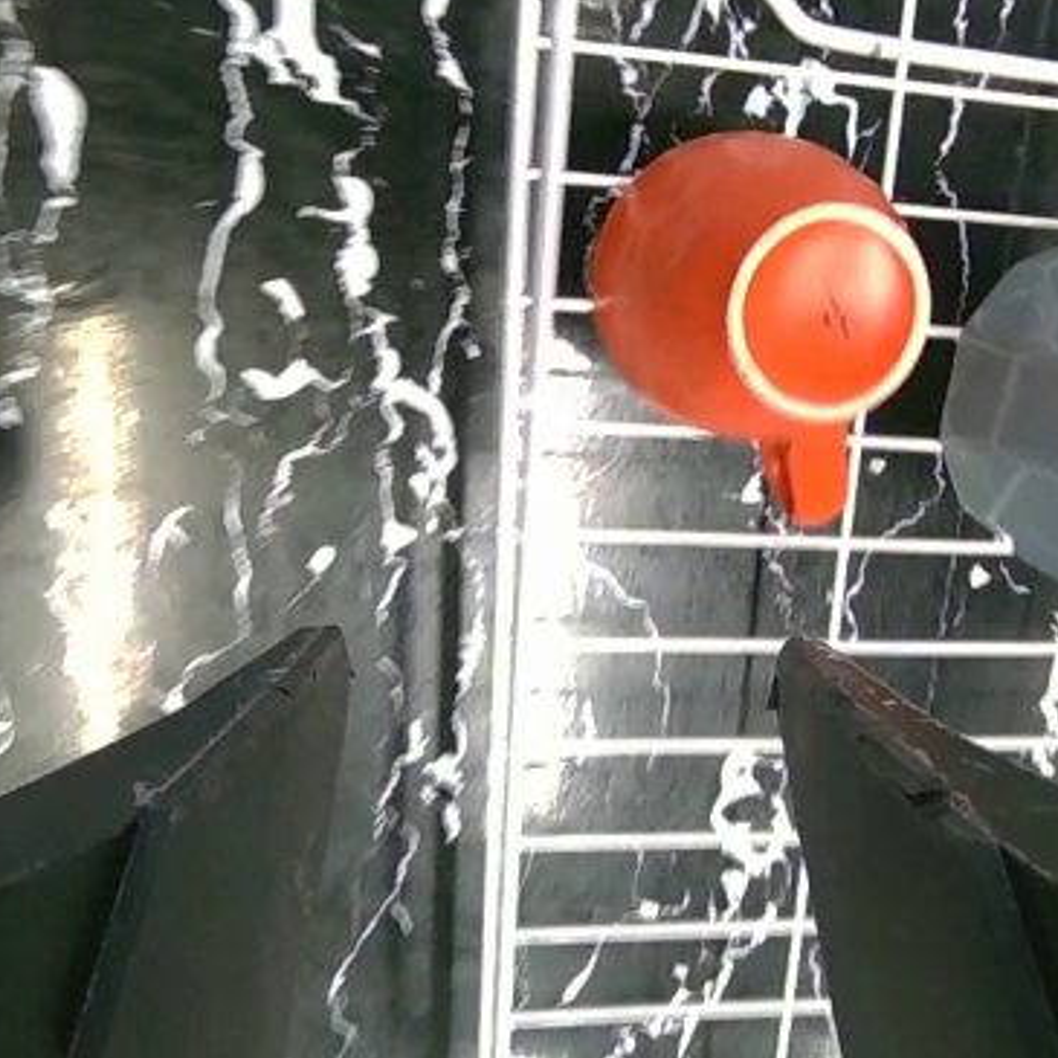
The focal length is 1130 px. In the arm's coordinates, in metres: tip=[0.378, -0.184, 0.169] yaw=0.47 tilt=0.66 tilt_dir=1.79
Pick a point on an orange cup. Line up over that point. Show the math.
Orange cup: at (760, 285)
Where the gripper would land: (461, 450)
Gap right in the picture ≈ 0.043 m
Gap up in the picture ≈ 0.047 m
Picture right, in the arm's axes = (cos(yaw), sin(yaw)) = (cos(0.47), sin(0.47)) = (0.892, 0.453)
Picture up, in the arm's axes = (-sin(yaw), cos(yaw)) = (-0.453, 0.892)
Move = gap right × picture right + gap up × picture up = 0.043 × (0.892, 0.453) + 0.047 × (-0.453, 0.892) = (0.017, 0.061) m
Target = tip + move = (0.378, -0.184) + (0.017, 0.061) = (0.395, -0.123) m
Distance to move = √(0.017² + 0.061²) = 0.063 m
Lined up before moving (within 0.02 m)? 0.063 ≥ 0.02, so no
